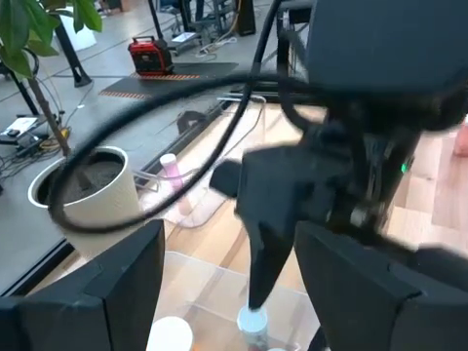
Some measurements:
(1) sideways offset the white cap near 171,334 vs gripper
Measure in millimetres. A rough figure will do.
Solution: 38 left
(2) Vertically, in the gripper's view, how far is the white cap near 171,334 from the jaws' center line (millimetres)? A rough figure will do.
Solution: 170 down
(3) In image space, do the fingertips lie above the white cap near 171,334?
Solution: yes
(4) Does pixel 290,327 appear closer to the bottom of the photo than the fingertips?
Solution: yes
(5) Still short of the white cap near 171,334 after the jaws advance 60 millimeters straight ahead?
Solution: yes
